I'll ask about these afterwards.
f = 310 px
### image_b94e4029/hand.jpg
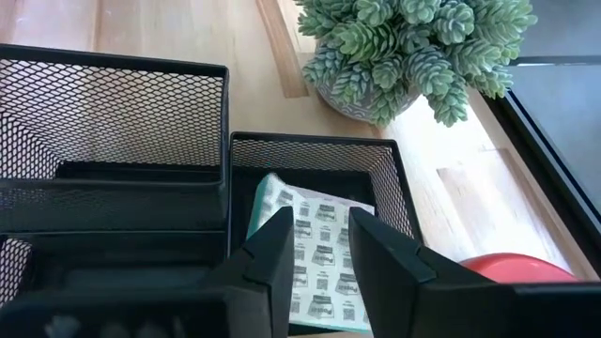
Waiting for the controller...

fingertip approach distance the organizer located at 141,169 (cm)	9
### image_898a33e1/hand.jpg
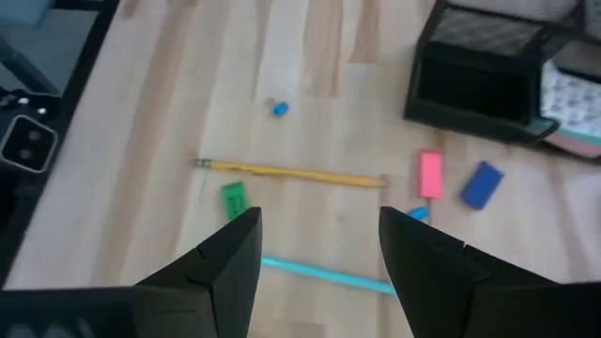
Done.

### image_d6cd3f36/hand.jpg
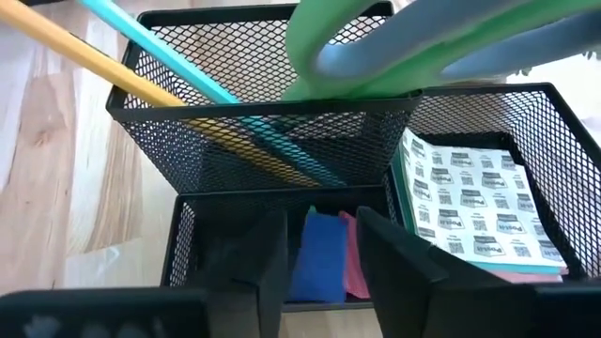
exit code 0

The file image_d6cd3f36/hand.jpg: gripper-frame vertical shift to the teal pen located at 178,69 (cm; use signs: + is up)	5
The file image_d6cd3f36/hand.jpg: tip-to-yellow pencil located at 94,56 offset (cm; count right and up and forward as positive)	(-7, 5, 0)
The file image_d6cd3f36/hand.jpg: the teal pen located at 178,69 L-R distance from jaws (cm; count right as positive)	-6
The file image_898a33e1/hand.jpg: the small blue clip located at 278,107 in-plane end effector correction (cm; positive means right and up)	(-3, 0)
